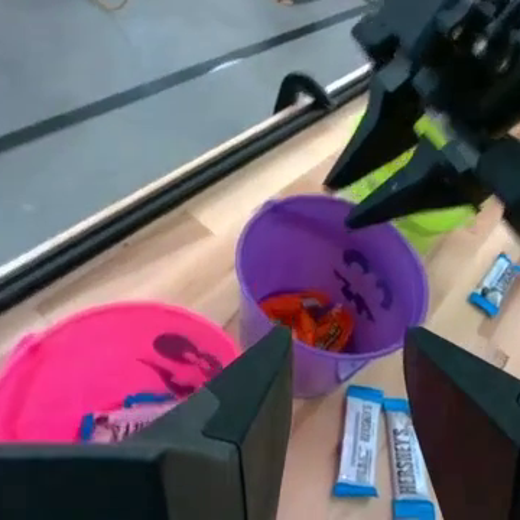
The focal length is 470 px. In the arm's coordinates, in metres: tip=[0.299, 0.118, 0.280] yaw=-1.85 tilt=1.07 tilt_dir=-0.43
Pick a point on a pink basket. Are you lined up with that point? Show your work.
Pink basket: pixel (137, 347)
Spot straight below the gripper: below the picture
Error right in the picture: about -0.075 m
Error up in the picture: about 0.104 m
Picture right, in the arm's axes = (cos(yaw), sin(yaw)) = (cos(-1.85), sin(-1.85)) = (-0.276, -0.961)
Picture up, in the arm's axes = (-sin(yaw), cos(yaw)) = (0.961, -0.276)
Move = error right * picture right + error up * picture up = -0.075 * (-0.276, -0.961) + 0.104 * (0.961, -0.276) = (0.121, 0.043) m
Target = tip + move = (0.299, 0.118) + (0.121, 0.043) = (0.420, 0.161) m
Distance to move = sqrt(0.121^2 + 0.043^2) = 0.128 m
Lined up (within 0.02 m)? 0.128 >= 0.02, so no
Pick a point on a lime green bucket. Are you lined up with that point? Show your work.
Lime green bucket: pixel (423, 226)
Spot straight below the gripper: below the picture
Error right in the picture: about 0.150 m
Error up in the picture: about 0.251 m
Picture right, in the arm's axes = (cos(yaw), sin(yaw)) = (cos(-1.85), sin(-1.85)) = (-0.276, -0.961)
Picture up, in the arm's axes = (-sin(yaw), cos(yaw)) = (0.961, -0.276)
Move = error right * picture right + error up * picture up = 0.150 * (-0.276, -0.961) + 0.251 * (0.961, -0.276) = (0.200, -0.213) m
Target = tip + move = (0.299, 0.118) + (0.200, -0.213) = (0.499, -0.095) m
Distance to move = sqrt(0.200^2 + (-0.213)^2) = 0.292 m
Lined up (within 0.02 m)? 0.292 >= 0.02, so no
